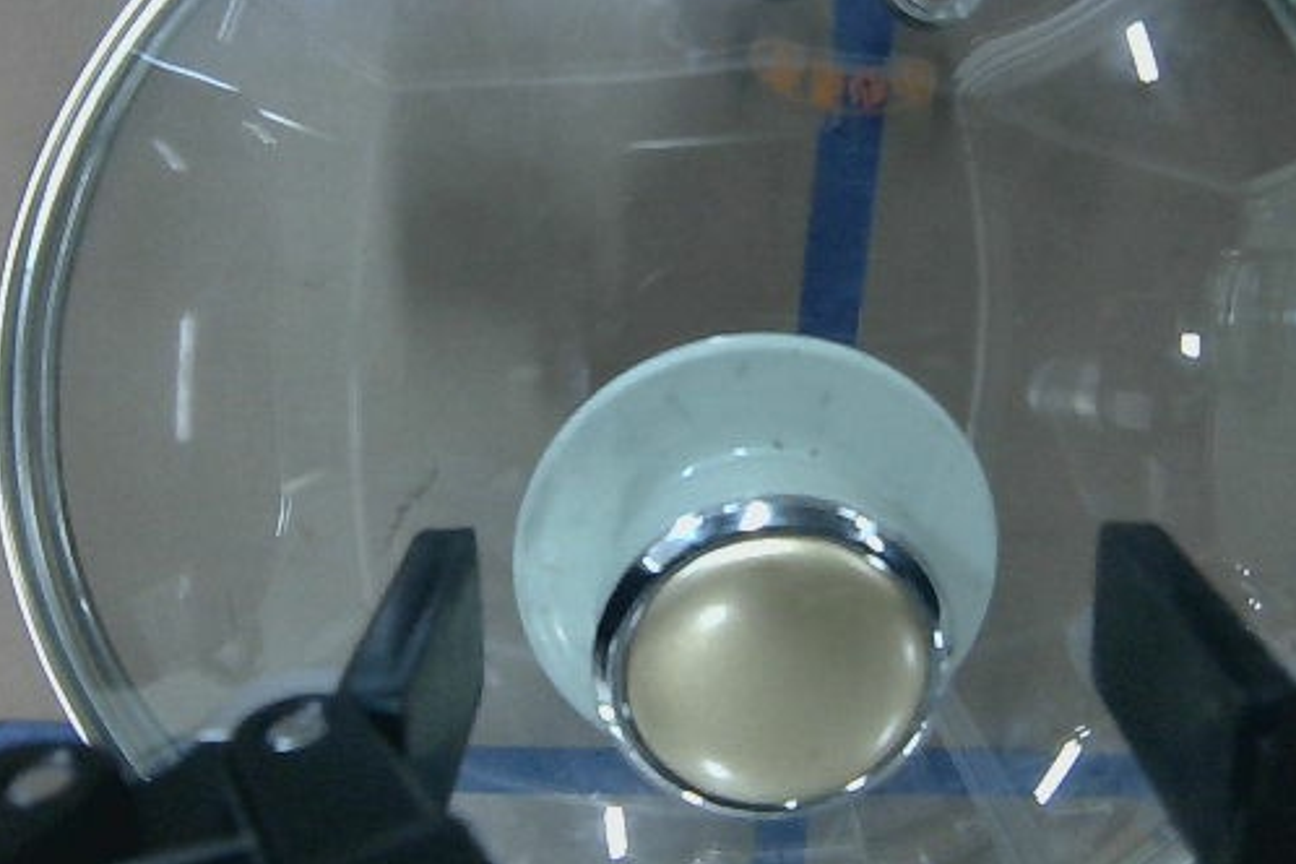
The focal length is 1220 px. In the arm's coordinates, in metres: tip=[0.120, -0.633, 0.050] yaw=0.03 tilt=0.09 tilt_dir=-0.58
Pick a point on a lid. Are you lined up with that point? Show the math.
Lid: pixel (641, 37)
Going straight down, the gripper lands at: (788, 577)
Offset right in the image ≈ -0.017 m
Offset up in the image ≈ 0.067 m
Image right, in the arm's axes = (cos(yaw), sin(yaw)) = (cos(0.03), sin(0.03)) = (1.000, 0.030)
Image up, in the arm's axes = (-sin(yaw), cos(yaw)) = (-0.030, 1.000)
Move = offset right × image right + offset up × image up = -0.017 × (1.000, 0.030) + 0.067 × (-0.030, 1.000) = (-0.019, 0.066) m
New position = tip + move = (0.120, -0.633) + (-0.019, 0.066) = (0.101, -0.567) m
Distance to move = √((-0.019)² + 0.066²) = 0.069 m
Lined up (within 0.02 m)? 0.069 ≥ 0.02, so no
